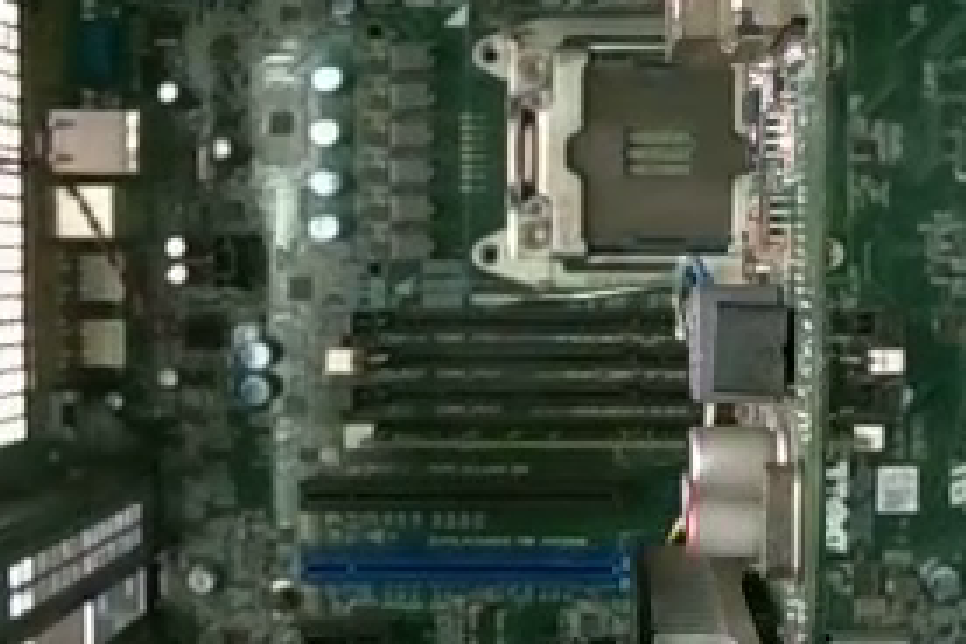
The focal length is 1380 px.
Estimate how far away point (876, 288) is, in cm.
38.9
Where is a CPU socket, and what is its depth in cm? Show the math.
Pixel: (624, 148)
Opposite edges: (611, 282), (615, 23)
Size in the image = √((615 − 611)² + (282 − 23)²) = 259 px
True size ≈ 7.2 cm
Depth = focal length × true size / size in the image = 1380 × 7.2 / 259 = 38.4 cm
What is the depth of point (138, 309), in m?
0.382
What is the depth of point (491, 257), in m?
0.386
